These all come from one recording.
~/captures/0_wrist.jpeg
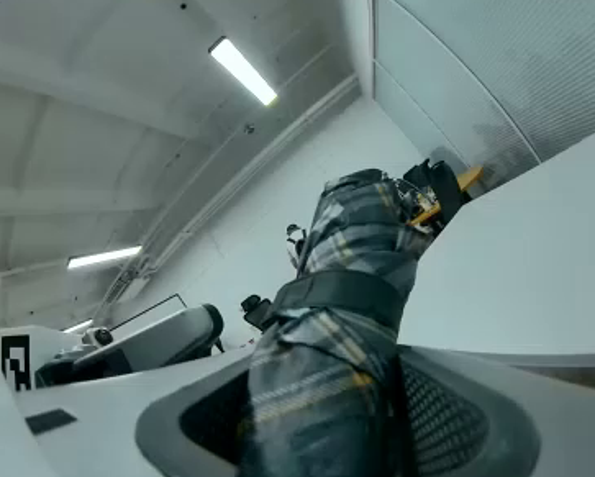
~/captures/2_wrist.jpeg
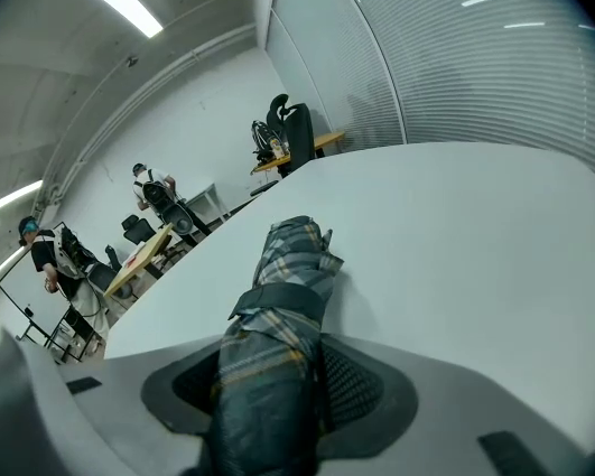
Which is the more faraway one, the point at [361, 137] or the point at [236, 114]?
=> The point at [236, 114].
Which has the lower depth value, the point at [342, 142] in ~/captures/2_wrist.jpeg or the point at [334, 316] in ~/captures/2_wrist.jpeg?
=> The point at [334, 316] in ~/captures/2_wrist.jpeg.
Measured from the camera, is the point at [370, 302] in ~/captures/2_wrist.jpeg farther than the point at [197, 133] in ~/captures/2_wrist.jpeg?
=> No.
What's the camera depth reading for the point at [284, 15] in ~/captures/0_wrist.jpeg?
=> ~2.47 m.
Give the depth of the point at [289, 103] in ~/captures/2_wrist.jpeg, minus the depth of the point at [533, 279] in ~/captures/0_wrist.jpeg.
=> 2.02 m.
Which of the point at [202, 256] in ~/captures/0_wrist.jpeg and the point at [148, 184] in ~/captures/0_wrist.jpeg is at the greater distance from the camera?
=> The point at [202, 256] in ~/captures/0_wrist.jpeg.
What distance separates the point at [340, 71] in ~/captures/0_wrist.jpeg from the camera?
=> ~3.51 m.
